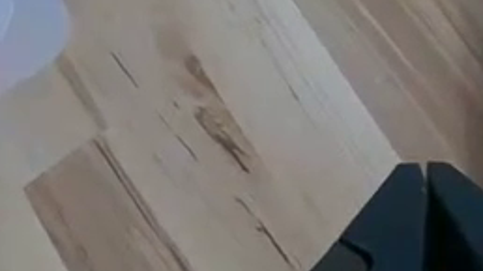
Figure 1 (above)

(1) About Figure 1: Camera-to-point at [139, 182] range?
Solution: 25 cm
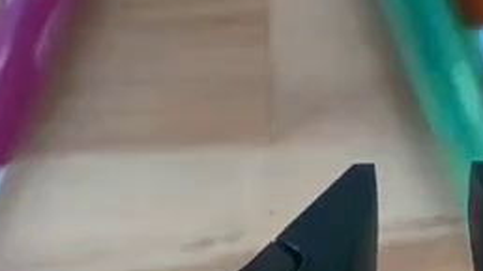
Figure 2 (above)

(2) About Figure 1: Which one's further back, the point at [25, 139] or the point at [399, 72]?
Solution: the point at [25, 139]
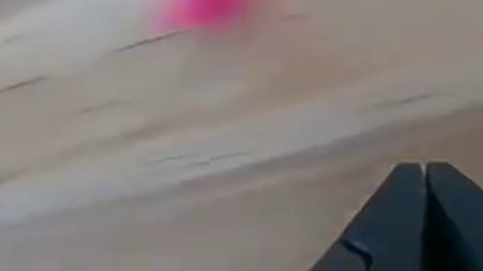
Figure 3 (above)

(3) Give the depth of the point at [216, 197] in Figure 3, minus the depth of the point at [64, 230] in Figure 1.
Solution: -9 cm
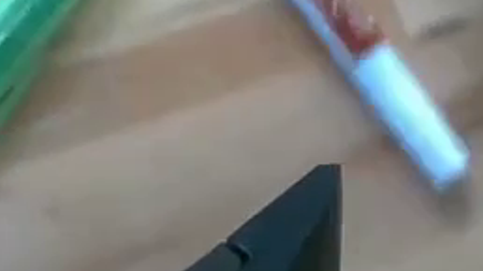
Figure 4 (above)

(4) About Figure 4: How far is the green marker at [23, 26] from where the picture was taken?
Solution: 13 cm
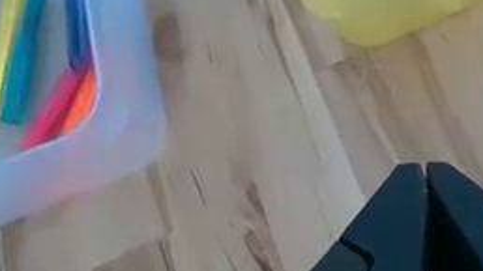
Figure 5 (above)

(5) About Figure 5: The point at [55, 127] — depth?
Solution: 34 cm
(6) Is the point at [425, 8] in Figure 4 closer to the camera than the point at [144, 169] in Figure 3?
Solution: yes
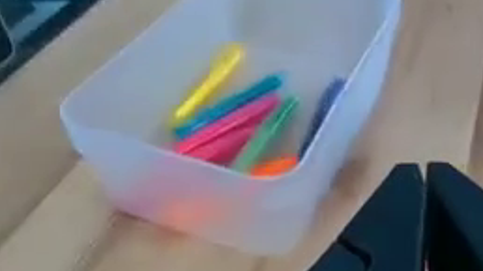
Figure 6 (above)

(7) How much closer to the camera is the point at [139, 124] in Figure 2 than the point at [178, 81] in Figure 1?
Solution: 12 cm
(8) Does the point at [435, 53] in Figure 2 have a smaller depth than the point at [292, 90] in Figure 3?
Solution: yes
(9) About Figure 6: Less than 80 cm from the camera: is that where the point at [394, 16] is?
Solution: yes
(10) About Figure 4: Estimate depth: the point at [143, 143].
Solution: 14 cm
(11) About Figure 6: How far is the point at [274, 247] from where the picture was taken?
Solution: 31 cm
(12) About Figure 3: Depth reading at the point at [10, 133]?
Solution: 20 cm
